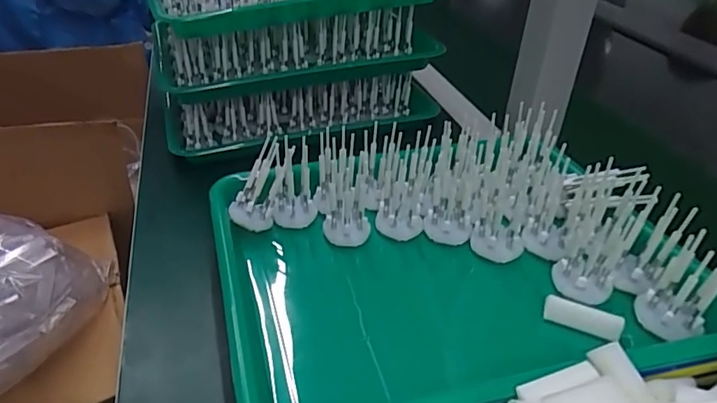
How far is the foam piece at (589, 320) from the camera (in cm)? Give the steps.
Opposite edges: (544, 305), (623, 331)
Actual size ≈ 5.6 cm
Size in the image = √((623 - 544)² + (331 - 305)²) = 83 px
Focal length ≈ 520 px
Depth = focal length · actual size / size in the image = 520 · 5.6 / 83 = 35.1 cm
